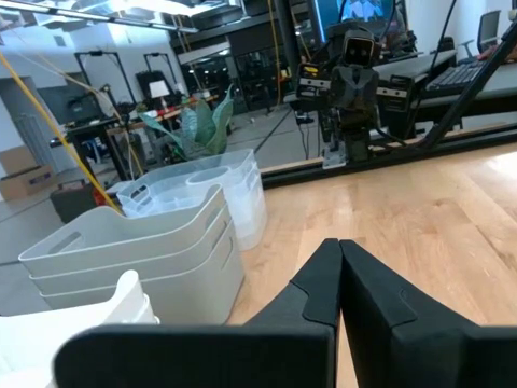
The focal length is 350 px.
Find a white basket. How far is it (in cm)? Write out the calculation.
Position in the image: (59, 254)
Edge pixels: (24, 251), (216, 215)
Apparent span = √((216 - 24)² + (251 - 215)²) = 195 px
True span ≈ 20.2 cm
Distance = focal length × true span / apparent span = 350 × 20.2 / 195 = 36.3 cm
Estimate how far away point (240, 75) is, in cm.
459.7
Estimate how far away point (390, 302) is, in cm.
6.6
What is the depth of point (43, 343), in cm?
28.8
